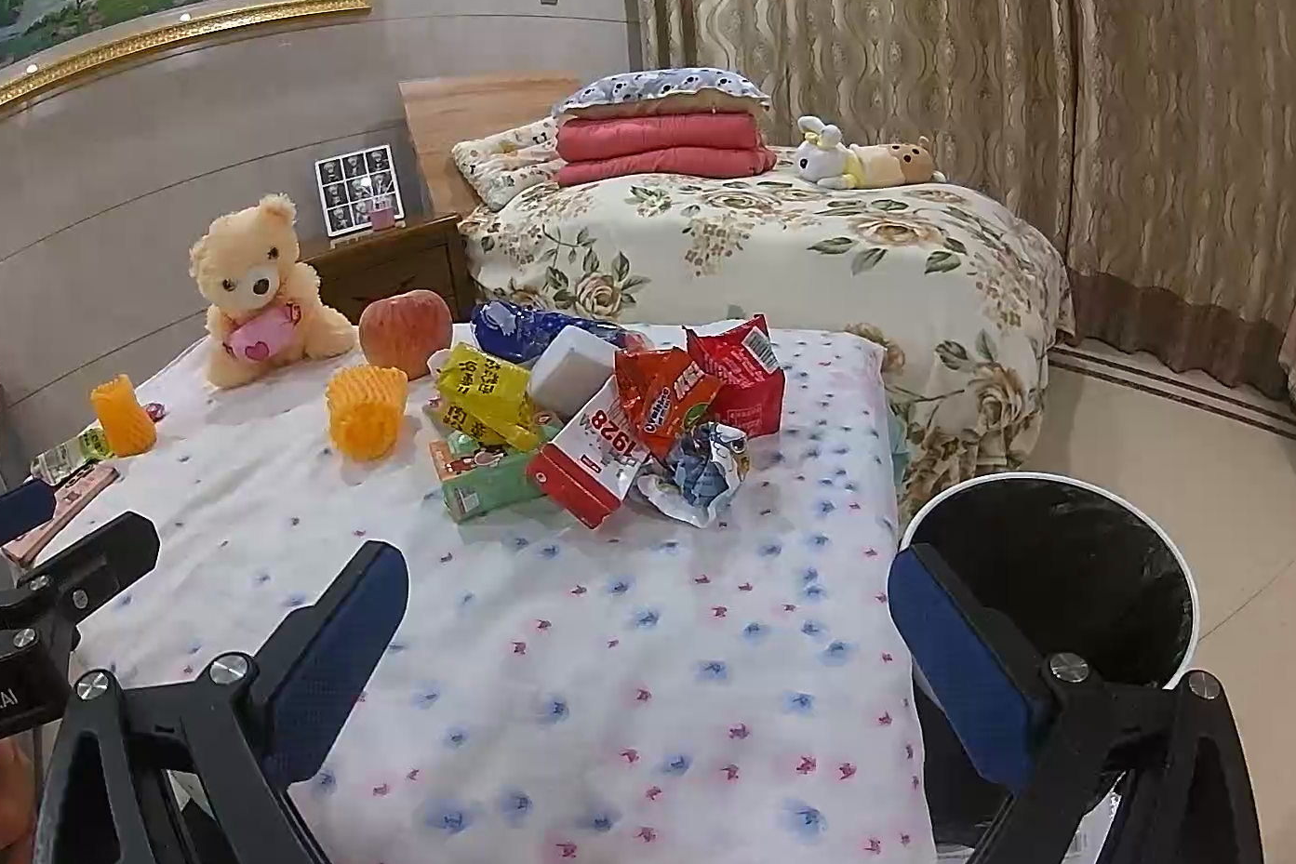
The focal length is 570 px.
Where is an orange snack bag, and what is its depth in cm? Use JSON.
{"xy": [667, 394], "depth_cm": 31.6}
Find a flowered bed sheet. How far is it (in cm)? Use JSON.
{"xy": [936, 273], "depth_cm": 83.5}
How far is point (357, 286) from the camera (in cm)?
134.4
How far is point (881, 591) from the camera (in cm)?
24.2
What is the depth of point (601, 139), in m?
1.470
